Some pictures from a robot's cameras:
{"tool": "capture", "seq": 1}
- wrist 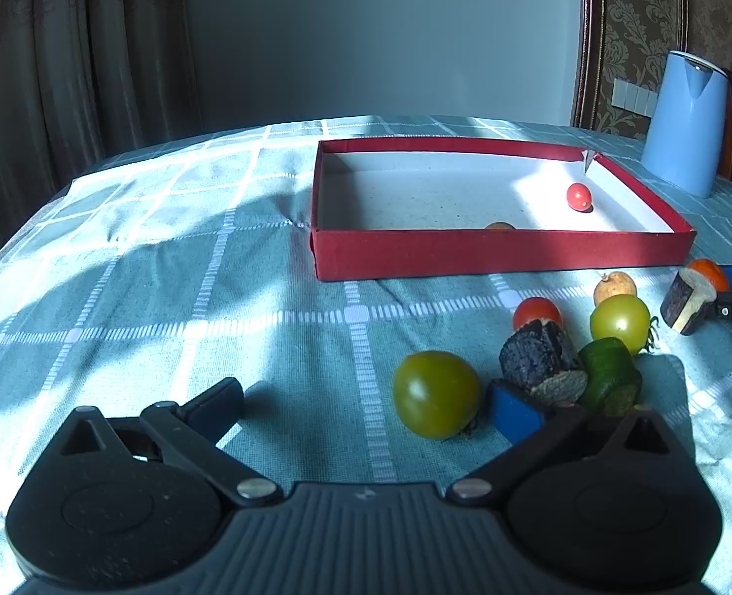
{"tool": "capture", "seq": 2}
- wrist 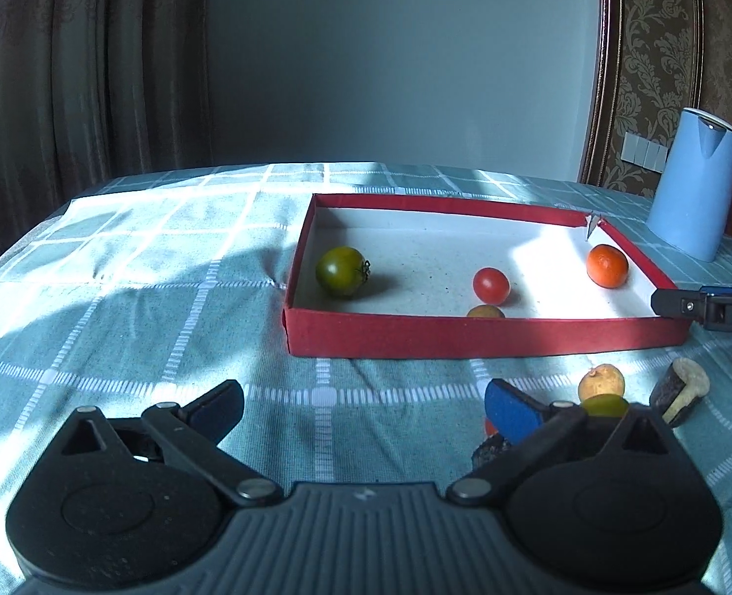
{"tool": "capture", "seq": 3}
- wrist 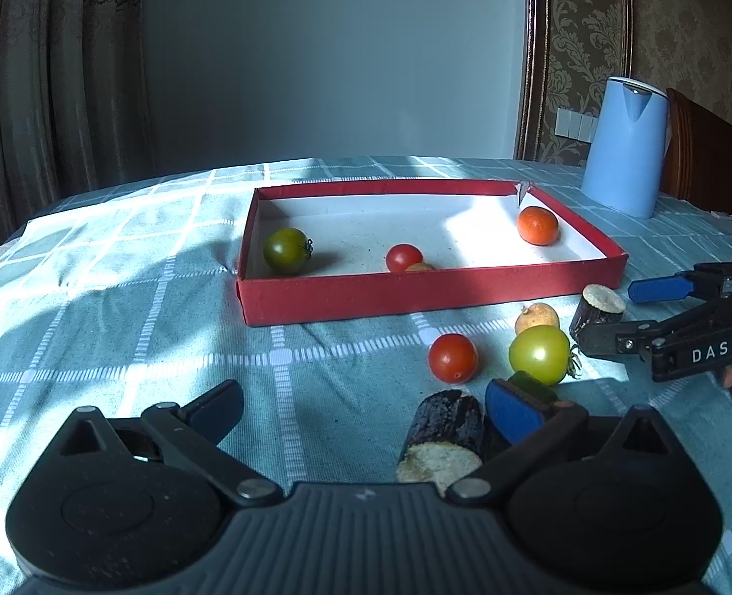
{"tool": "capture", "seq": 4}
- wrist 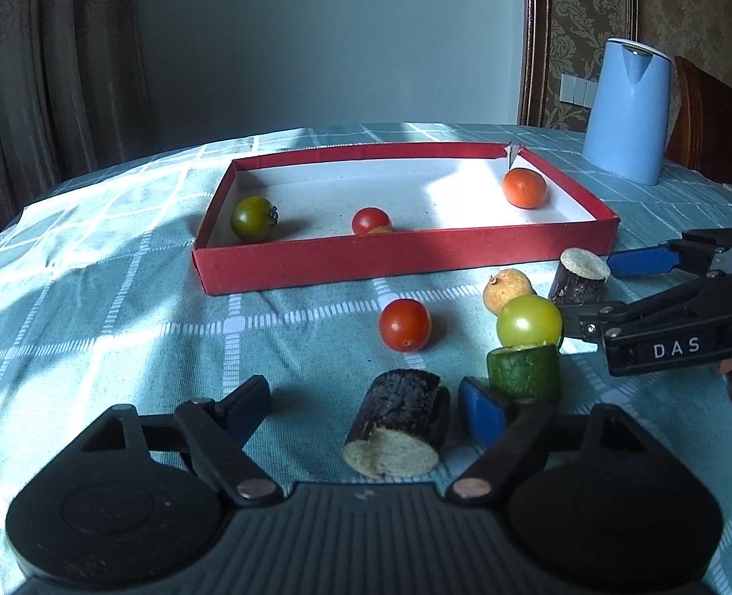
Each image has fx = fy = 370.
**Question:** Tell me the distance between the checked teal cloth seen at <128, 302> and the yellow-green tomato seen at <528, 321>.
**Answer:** Somewhere around 0.242 metres.

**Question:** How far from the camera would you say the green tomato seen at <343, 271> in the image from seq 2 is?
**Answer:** It's about 0.239 metres away.

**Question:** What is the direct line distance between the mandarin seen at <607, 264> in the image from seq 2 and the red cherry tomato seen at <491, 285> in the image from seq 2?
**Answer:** Just about 0.135 metres.

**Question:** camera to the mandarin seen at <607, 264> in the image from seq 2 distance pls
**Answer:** Maybe 0.277 metres.

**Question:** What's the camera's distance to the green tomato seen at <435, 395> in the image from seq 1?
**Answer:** The depth is 0.125 metres.

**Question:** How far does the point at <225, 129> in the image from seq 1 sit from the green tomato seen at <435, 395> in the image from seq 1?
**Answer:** It's about 1.263 metres.

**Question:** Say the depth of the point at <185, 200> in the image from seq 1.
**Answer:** Looks like 0.315 metres.

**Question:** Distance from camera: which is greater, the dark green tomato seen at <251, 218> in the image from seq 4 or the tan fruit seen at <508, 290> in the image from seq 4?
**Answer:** The dark green tomato, it's more distant.

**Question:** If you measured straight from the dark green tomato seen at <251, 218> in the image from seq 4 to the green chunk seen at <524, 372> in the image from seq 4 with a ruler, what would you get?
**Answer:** I'd say 0.202 metres.

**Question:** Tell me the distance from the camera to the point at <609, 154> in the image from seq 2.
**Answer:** 0.843 metres, roughly.

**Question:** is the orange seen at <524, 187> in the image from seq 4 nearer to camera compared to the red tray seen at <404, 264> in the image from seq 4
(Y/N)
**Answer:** N

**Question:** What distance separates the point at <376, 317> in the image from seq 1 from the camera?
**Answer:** It's 0.194 metres away.

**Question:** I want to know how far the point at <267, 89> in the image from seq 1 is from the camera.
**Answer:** That's 1.018 metres.

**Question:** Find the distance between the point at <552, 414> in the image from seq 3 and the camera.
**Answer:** It's 0.089 metres away.

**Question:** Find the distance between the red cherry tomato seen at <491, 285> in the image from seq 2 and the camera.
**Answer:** 0.245 metres or so.

